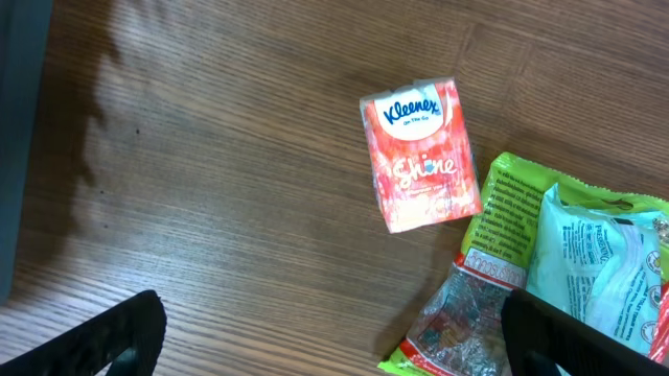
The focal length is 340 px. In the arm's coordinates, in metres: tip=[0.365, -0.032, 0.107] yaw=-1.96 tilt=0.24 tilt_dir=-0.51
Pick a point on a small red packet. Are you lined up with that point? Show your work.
Small red packet: at (425, 186)
Where the gripper would land: (328, 200)
Gap right in the picture ≈ 0.051 m
Gap up in the picture ≈ 0.017 m
Picture right, in the arm's axes = (cos(yaw), sin(yaw)) = (cos(-1.96), sin(-1.96)) = (-0.379, -0.925)
Picture up, in the arm's axes = (-sin(yaw), cos(yaw)) = (0.925, -0.379)
Move = gap right × picture right + gap up × picture up = 0.051 × (-0.379, -0.925) + 0.017 × (0.925, -0.379) = (-0.004, -0.054) m
Goal = tip + move = (0.365, -0.032) + (-0.004, -0.054) = (0.361, -0.086) m
Distance to move = √((-0.004)² + (-0.054)²) = 0.054 m
Lined up (within 0.02 m)? 0.054 ≥ 0.02, so no
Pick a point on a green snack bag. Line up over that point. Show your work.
Green snack bag: at (450, 346)
Where the gripper would land: (328, 200)
Gap right in the picture ≈ 0.078 m
Gap up in the picture ≈ -0.090 m
Picture right, in the arm's axes = (cos(yaw), sin(yaw)) = (cos(-1.96), sin(-1.96)) = (-0.379, -0.925)
Picture up, in the arm's axes = (-sin(yaw), cos(yaw)) = (0.925, -0.379)
Move = gap right × picture right + gap up × picture up = 0.078 × (-0.379, -0.925) + (-0.090) × (0.925, -0.379) = (-0.113, -0.038) m
Goal = tip + move = (0.365, -0.032) + (-0.113, -0.038) = (0.252, -0.070) m
Distance to move = √((-0.113)² + (-0.038)²) = 0.119 m
Lined up before the move (within 0.02 m)? 0.119 ≥ 0.02, so no
